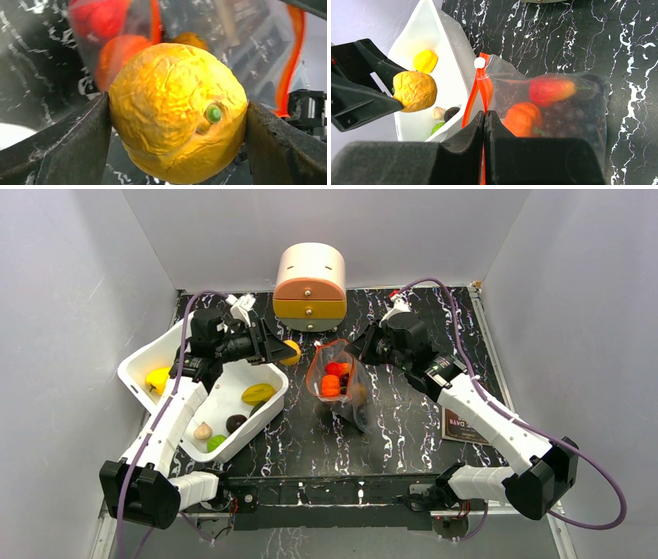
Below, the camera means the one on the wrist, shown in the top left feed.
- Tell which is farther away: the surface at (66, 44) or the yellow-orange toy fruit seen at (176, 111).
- the surface at (66, 44)
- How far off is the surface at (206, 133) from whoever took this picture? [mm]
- 123 millimeters
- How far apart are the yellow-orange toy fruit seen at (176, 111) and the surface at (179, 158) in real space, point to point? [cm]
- 1.8 centimeters
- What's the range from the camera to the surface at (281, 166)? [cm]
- 9.2 centimeters
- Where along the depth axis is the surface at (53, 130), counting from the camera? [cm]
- 10.2 centimeters
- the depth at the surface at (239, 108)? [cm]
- 13.1 centimeters
